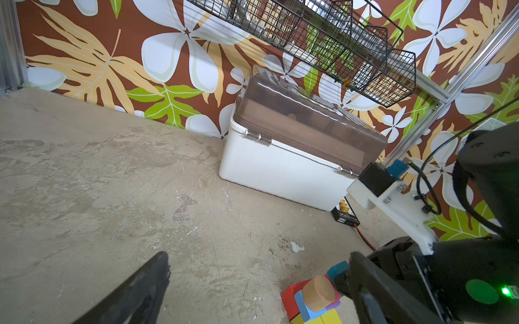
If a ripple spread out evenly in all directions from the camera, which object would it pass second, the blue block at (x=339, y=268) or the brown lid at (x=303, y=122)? The brown lid
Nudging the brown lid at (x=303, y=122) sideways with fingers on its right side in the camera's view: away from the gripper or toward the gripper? Toward the gripper
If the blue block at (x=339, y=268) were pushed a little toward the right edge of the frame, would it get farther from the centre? Yes
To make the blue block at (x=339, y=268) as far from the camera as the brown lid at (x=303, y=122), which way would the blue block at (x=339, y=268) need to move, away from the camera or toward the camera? Away from the camera
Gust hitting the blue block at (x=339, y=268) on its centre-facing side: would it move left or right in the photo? Right
